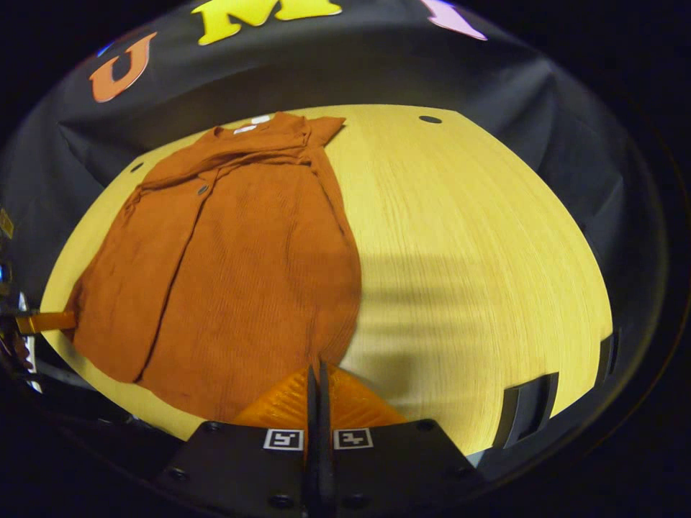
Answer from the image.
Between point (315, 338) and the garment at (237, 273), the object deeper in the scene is the garment at (237, 273).
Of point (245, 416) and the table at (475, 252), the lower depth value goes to point (245, 416).
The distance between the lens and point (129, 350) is 143 mm.
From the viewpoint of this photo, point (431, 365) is 153 mm away.
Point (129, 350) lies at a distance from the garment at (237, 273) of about 164 mm.
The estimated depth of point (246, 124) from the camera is 443 mm.
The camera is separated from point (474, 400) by 129 mm.
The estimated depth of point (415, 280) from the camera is 197 mm.
